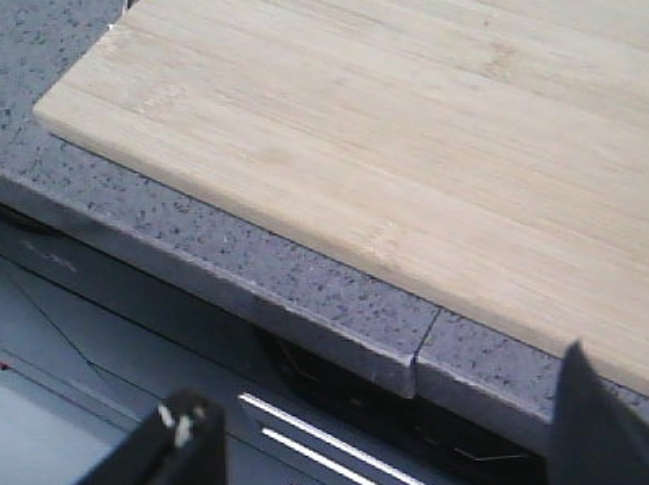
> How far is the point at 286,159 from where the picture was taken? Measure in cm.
Roughly 35.6 cm
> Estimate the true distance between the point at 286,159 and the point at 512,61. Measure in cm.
Roughly 11.6 cm
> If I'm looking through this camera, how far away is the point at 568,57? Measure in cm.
Roughly 36.8 cm
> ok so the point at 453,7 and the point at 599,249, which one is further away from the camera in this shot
The point at 453,7
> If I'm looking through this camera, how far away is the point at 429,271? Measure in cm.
Roughly 31.9 cm
